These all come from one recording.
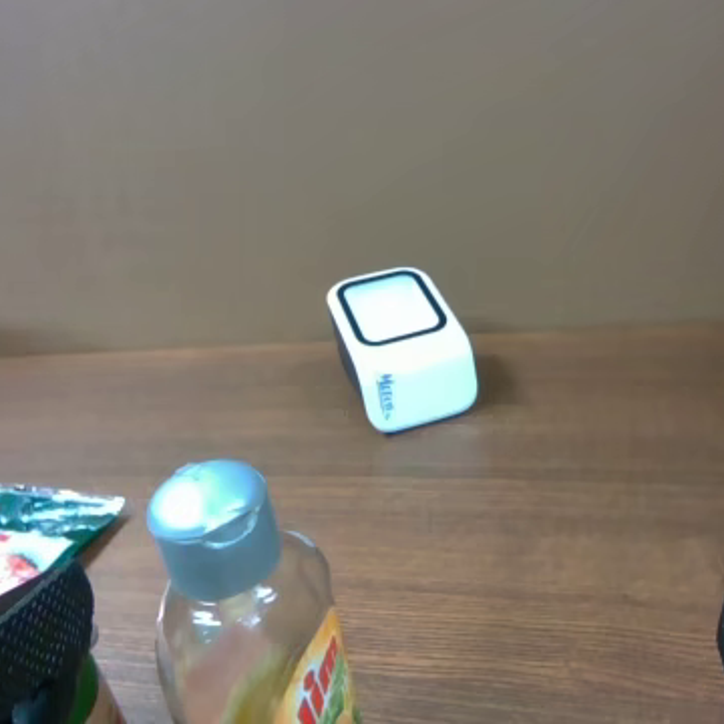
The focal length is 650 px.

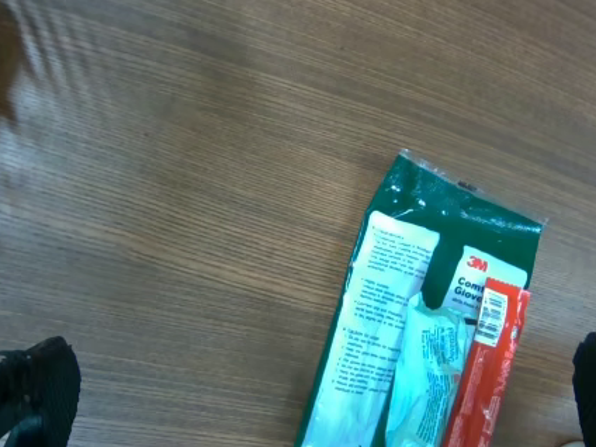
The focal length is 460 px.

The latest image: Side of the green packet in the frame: right.
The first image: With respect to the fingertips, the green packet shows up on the left side of the frame.
